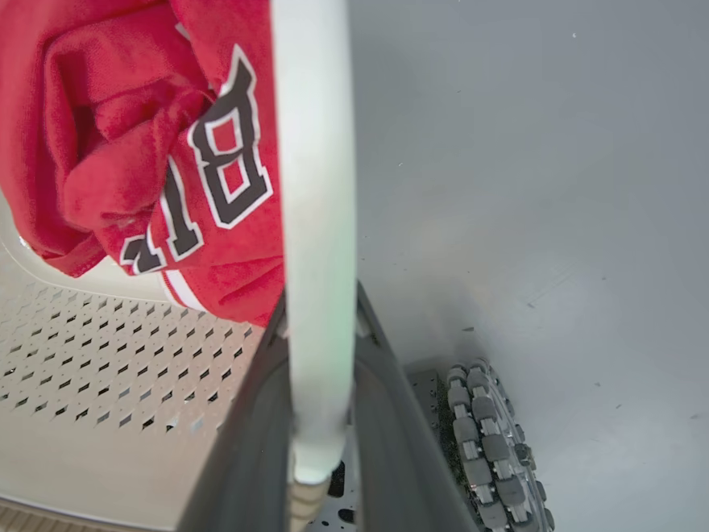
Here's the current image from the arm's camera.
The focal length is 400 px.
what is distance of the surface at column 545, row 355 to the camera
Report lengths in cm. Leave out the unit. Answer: 51.9
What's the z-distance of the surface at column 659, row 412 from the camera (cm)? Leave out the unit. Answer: 52.7
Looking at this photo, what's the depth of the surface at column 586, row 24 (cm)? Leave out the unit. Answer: 37.3
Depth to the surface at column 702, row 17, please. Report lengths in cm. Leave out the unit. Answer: 36.2
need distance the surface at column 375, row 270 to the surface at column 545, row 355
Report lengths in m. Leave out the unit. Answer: 0.240
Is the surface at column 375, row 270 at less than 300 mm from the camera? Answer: nope
